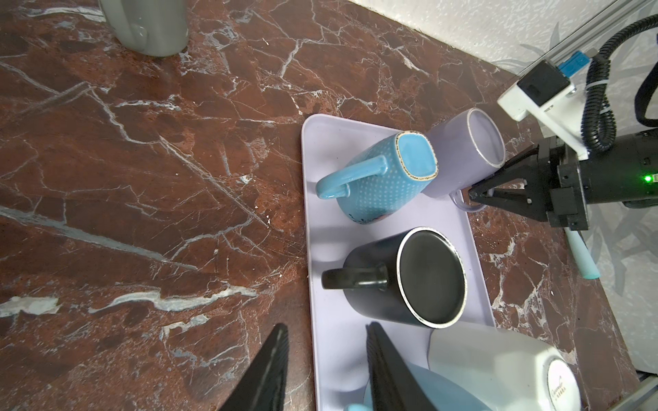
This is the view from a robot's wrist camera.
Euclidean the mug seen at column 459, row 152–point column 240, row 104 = 27.2 cm
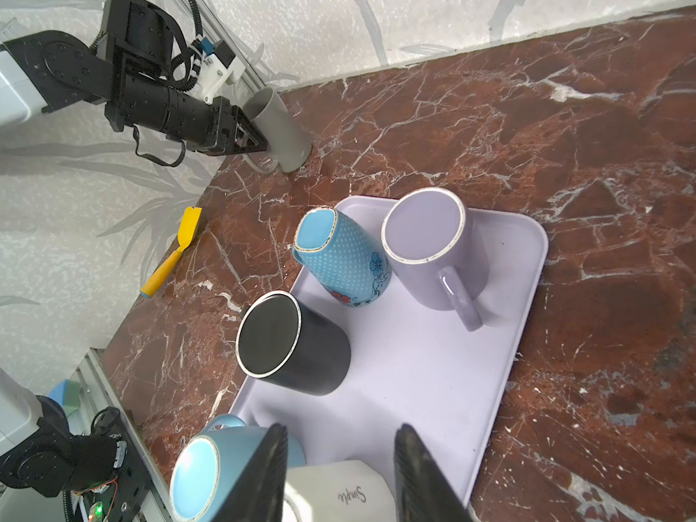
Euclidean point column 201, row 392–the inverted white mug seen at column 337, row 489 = 30.3 cm
